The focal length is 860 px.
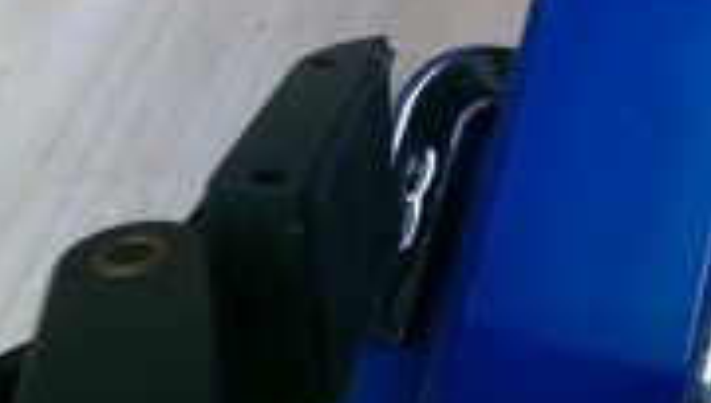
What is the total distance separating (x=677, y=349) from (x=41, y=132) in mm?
109

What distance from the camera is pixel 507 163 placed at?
0.259 feet

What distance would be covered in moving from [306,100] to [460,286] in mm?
25

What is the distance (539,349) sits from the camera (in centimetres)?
7.7

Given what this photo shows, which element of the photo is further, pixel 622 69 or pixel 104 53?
pixel 104 53

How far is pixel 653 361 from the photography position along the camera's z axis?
7.5cm

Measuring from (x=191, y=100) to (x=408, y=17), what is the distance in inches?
1.49

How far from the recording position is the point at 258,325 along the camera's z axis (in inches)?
3.17

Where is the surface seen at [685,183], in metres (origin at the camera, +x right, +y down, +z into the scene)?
(0.031, -0.001, 0.076)

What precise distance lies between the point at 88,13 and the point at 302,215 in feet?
0.305

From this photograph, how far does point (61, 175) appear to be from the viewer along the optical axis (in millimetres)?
146

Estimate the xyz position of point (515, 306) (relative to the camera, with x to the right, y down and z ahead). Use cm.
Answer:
(1.5, 0.9, 7.8)

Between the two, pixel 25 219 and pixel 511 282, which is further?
pixel 25 219

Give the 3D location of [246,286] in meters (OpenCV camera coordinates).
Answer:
(-0.009, 0.007, 0.079)

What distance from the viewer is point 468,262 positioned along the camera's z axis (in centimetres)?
7.8

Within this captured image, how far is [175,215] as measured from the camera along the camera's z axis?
0.470ft

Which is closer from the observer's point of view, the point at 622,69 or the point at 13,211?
the point at 622,69

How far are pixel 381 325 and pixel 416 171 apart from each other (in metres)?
0.019

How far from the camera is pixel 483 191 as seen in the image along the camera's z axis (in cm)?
7.9

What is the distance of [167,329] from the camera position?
6.7 centimetres

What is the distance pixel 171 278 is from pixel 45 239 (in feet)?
0.260
